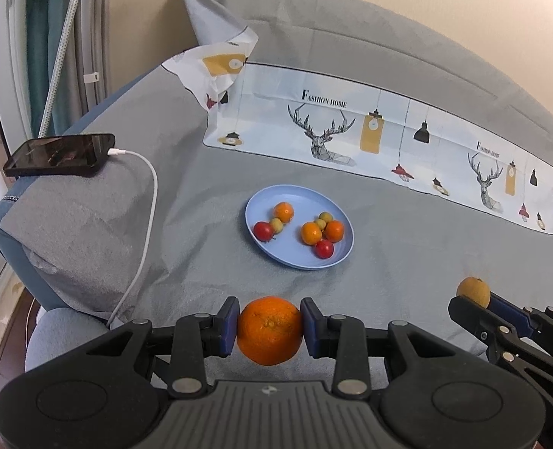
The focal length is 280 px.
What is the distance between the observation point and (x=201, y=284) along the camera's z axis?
1.240 feet

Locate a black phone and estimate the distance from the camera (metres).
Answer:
[59, 159], 0.257 metres

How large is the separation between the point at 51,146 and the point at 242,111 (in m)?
0.542

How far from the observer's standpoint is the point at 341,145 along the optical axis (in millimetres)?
754

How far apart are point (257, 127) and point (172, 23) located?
0.506 m

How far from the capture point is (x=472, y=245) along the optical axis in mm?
589

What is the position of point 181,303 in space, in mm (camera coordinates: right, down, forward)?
(-125, 103, 345)

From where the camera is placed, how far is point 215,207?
493 millimetres

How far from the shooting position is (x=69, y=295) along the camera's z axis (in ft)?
0.766

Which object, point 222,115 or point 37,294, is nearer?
point 37,294

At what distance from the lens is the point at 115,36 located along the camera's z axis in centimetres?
72.9

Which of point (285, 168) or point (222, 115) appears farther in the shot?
point (222, 115)

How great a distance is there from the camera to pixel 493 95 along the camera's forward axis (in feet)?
2.164

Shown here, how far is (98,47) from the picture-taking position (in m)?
0.689

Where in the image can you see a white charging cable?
[148, 227]

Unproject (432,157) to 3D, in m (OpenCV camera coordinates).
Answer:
(0.488, -0.213, 0.770)

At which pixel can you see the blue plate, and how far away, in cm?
(267, 198), 52.6 cm

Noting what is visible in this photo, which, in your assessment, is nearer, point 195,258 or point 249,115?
point 195,258

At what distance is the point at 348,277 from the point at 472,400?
41.4cm

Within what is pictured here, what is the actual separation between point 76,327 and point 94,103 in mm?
748
